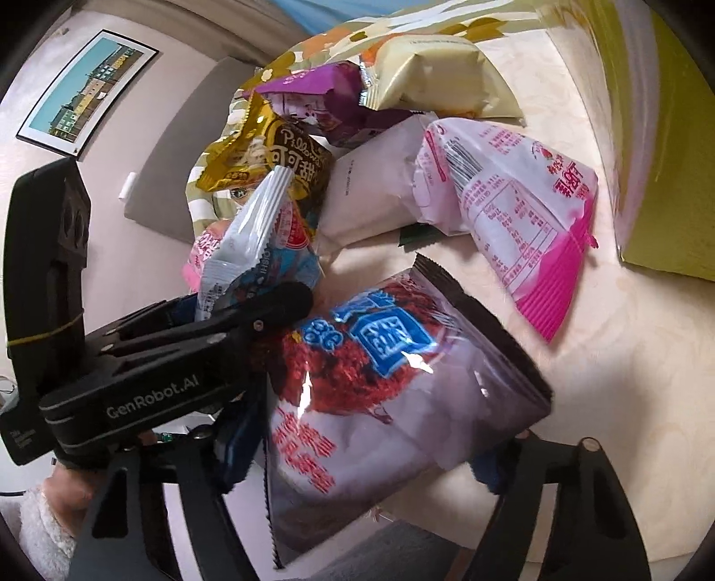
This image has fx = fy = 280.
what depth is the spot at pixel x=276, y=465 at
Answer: 8.0 cm
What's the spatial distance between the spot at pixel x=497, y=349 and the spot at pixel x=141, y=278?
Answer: 130.5 cm
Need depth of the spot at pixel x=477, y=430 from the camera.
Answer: 6.8 cm
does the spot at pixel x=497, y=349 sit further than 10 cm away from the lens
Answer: no
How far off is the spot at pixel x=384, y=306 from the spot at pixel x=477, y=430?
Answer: 4.9 cm
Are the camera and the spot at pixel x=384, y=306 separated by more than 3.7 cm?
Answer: yes
